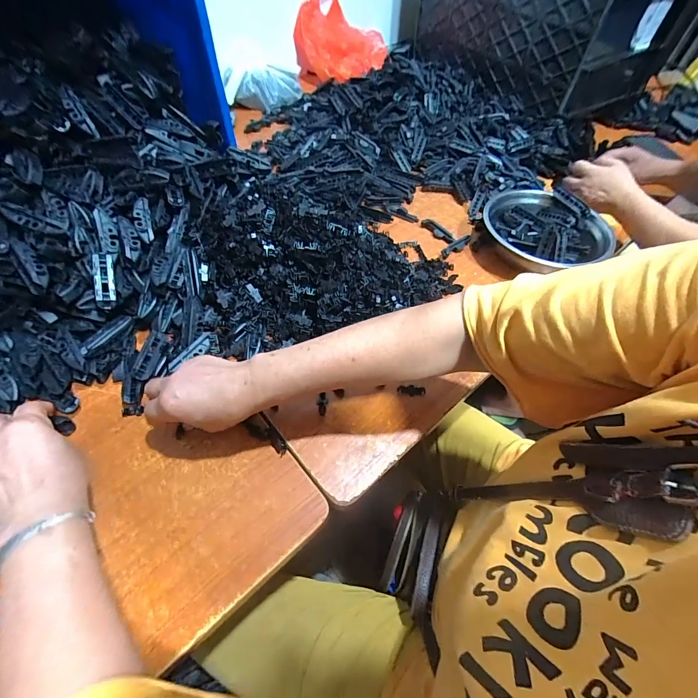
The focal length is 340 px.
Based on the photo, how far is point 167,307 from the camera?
46.1cm

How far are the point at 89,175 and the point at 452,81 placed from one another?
0.960 m

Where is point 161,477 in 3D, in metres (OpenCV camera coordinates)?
(-0.203, 0.139, 0.368)

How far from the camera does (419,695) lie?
1.088ft

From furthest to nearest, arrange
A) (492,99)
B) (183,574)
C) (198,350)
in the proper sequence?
(492,99), (198,350), (183,574)

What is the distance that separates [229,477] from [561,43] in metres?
1.141

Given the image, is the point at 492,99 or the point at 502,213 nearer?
the point at 502,213

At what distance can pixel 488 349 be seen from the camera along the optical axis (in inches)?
11.63

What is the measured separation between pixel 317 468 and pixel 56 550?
22.1cm

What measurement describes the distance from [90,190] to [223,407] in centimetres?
37.3

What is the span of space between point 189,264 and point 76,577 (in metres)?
0.346

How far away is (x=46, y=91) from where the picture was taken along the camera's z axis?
457 millimetres

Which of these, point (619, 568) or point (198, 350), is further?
point (198, 350)

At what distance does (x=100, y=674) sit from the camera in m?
0.207

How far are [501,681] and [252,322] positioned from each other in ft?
1.328

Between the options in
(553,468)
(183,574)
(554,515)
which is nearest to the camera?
(554,515)

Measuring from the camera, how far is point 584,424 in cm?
25.5

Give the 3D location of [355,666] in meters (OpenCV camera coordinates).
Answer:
(0.007, 0.340, 0.364)

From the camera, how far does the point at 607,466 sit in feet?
0.763

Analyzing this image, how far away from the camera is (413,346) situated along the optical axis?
12.46 inches

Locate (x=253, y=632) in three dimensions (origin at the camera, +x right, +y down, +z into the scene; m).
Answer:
(-0.110, 0.328, 0.393)

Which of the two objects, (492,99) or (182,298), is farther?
(492,99)

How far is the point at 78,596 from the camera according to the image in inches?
9.08
